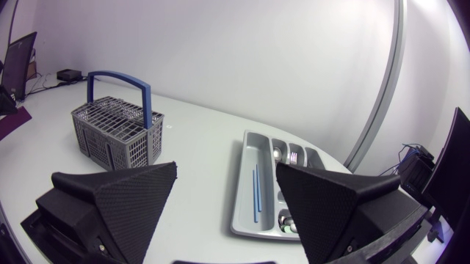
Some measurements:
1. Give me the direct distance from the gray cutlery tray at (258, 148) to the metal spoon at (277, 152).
7 cm
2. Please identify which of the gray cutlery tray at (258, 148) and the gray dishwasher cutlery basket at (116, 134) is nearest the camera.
the gray dishwasher cutlery basket
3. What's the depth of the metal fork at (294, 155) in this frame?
55 cm
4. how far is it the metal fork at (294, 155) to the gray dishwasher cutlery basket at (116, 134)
54 cm
